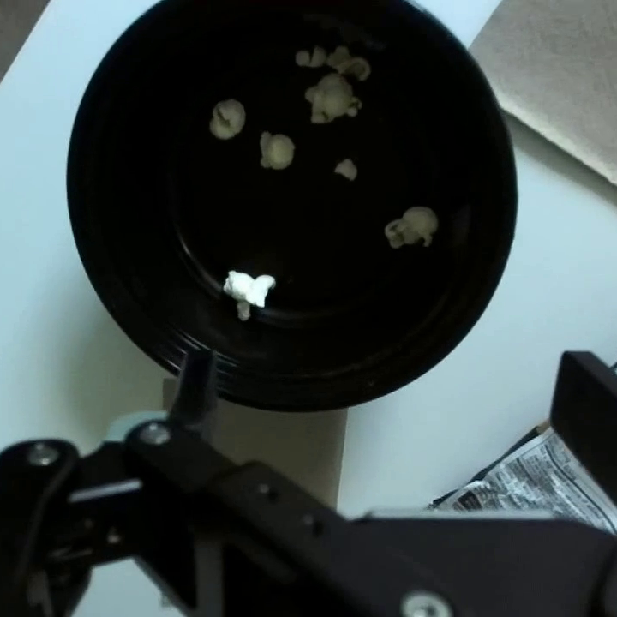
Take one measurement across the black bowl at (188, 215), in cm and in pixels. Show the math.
Actual size ≈ 18.1 cm
Edges: (69, 205), (515, 205)
Apparent size = 515 − 69 = 446 px
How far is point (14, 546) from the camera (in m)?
0.09
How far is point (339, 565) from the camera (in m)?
0.07
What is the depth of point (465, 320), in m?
0.26
